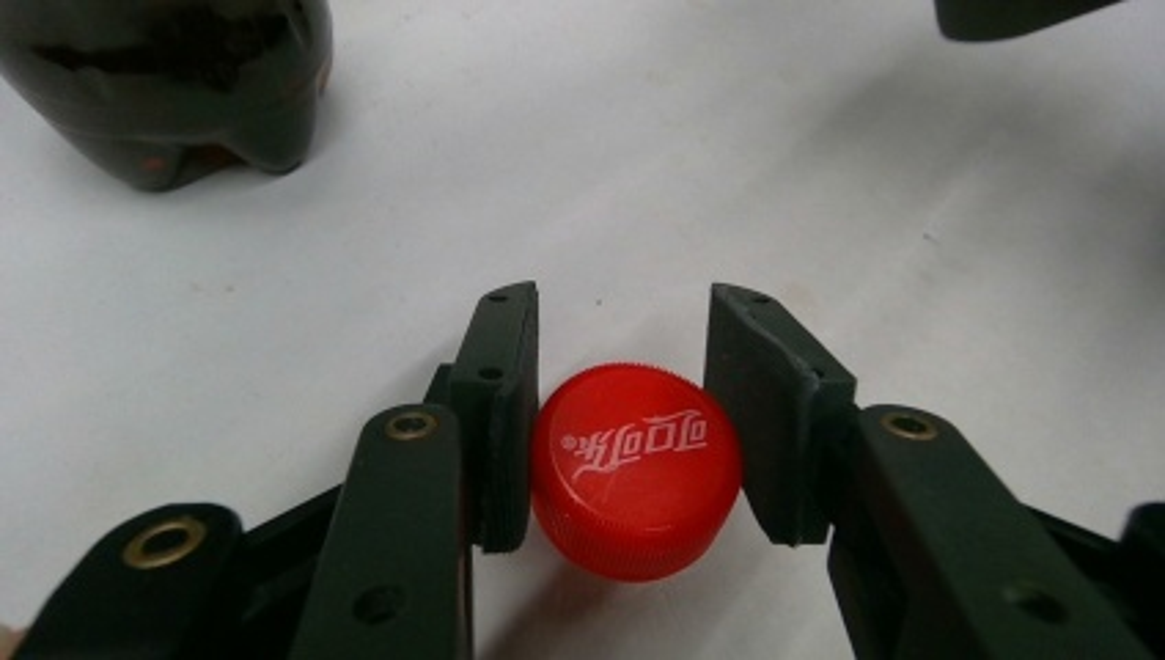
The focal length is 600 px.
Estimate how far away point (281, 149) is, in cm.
12.7
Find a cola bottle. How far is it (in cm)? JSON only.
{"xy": [177, 83], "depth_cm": 10.4}
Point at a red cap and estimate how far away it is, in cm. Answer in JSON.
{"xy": [636, 452], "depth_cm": 7.8}
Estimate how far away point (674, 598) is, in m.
0.10
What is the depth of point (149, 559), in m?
0.06
